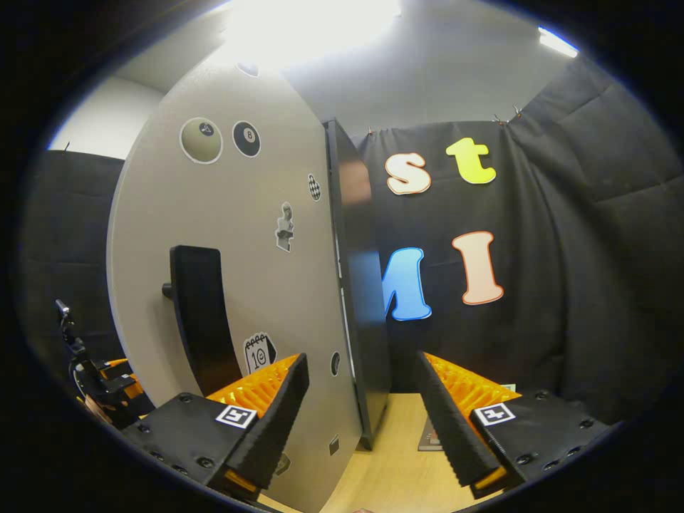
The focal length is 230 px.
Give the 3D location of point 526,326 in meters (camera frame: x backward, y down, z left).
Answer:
(-0.597, 0.296, -0.684)

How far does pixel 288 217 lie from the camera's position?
257mm

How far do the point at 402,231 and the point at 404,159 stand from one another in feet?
1.228

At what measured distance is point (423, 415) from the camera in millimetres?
496

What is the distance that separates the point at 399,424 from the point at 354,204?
2.307ft

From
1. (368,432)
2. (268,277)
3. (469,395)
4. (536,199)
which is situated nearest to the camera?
(469,395)

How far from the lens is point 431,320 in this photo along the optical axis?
75.2 cm

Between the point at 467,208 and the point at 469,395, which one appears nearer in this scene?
the point at 469,395

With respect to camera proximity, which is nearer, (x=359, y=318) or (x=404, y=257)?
(x=359, y=318)

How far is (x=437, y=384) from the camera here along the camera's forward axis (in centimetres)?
9.1

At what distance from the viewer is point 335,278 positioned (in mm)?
357

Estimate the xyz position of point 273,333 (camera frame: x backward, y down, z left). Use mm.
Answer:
(-197, 82, 67)

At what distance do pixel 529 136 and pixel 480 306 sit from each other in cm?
83.4

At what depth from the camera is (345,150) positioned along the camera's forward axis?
46.0cm

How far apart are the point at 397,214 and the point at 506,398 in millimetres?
851

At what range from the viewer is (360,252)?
466 mm

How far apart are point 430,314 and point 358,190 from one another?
55.9 cm

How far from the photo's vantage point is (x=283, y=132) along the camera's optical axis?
258 millimetres

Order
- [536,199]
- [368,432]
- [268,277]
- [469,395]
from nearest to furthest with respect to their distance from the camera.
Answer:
[469,395]
[268,277]
[368,432]
[536,199]

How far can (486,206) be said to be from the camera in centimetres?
74.0

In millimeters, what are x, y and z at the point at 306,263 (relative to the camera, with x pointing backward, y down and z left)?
(-281, 10, 44)

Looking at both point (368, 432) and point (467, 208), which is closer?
point (368, 432)

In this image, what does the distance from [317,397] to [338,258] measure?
24.4 centimetres
